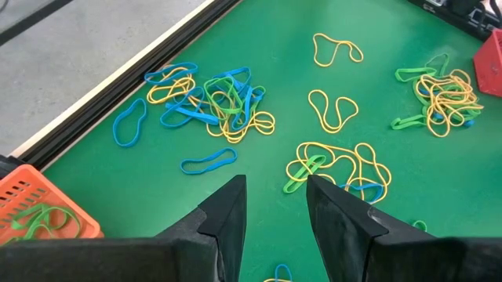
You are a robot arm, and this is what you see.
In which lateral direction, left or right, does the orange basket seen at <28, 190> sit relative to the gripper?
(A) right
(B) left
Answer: B
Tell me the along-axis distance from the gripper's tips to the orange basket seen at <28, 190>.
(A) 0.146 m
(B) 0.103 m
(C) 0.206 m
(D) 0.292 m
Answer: A
